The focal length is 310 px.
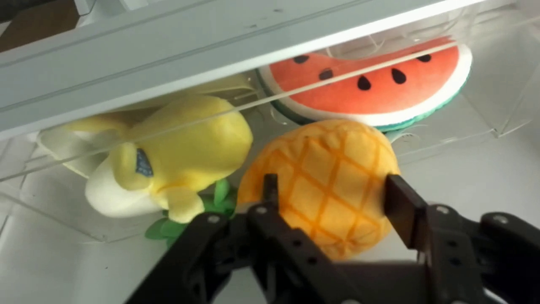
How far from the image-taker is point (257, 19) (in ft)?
0.522

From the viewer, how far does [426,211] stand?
124mm

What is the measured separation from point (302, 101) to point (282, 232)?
0.097 m

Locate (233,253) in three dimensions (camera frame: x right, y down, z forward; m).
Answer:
(-0.014, 0.037, 0.116)

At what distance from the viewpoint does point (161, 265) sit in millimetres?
93

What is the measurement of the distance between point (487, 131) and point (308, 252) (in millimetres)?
228

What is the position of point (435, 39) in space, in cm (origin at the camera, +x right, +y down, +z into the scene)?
(9.9, -6.9, 18.8)

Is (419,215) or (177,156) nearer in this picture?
(419,215)

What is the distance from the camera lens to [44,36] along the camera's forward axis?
1.070m

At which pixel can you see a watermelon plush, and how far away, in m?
[379,95], 0.177 m

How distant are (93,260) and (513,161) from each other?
366 mm

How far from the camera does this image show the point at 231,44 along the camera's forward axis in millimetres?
150

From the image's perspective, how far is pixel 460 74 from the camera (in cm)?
17.8

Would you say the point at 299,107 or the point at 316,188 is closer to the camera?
the point at 316,188

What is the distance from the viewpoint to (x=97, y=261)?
28.5 centimetres

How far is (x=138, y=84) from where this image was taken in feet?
0.483

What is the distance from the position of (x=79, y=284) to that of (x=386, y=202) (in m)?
0.270

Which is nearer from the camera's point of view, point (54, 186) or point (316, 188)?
point (316, 188)
